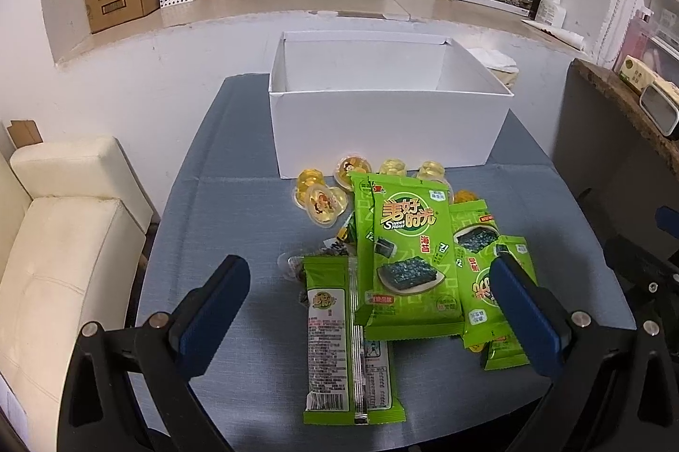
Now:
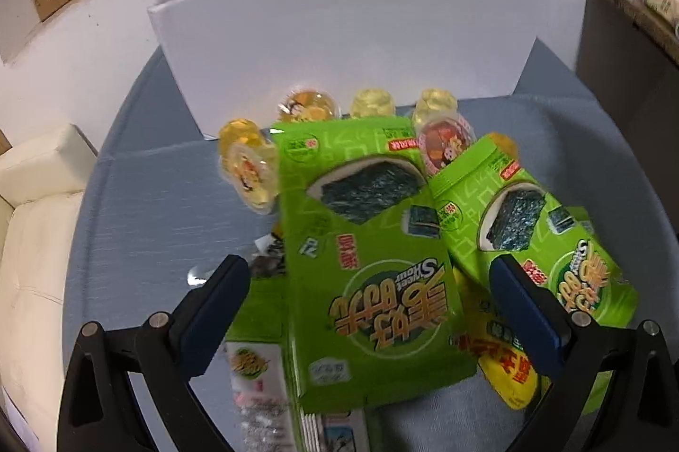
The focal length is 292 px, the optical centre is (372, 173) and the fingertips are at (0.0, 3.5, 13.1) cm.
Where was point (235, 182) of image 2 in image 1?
[307, 208]
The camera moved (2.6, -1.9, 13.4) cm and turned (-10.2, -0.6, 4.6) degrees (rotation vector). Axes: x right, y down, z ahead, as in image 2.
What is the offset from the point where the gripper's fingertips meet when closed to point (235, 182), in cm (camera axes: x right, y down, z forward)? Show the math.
Same point in image 1: (307, 208)
Lens distortion: too large to triangulate
Estimated depth ≈ 18.1 cm
Right of the camera ≈ -9.2 cm
Down from the camera ≈ 0.6 cm
From the fingertips = (right, down, depth) − fingertips = (-9.2, 0.6, 18.1) − (0.0, 3.5, 13.1) = (-9.2, -2.9, 5.0) cm
Between the fingers? no
